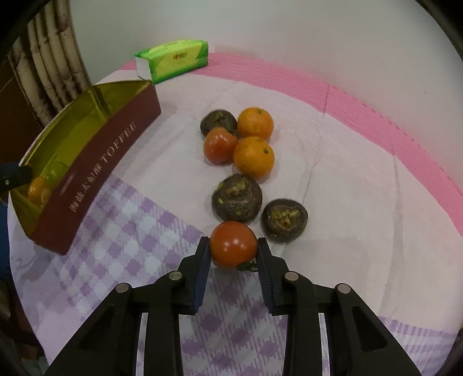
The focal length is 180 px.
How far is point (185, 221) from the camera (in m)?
0.143
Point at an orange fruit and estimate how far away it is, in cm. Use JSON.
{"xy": [253, 156], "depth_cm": 14.2}
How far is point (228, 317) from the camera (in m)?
0.108
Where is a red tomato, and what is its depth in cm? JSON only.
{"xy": [233, 242], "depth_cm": 10.3}
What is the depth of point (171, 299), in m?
0.061
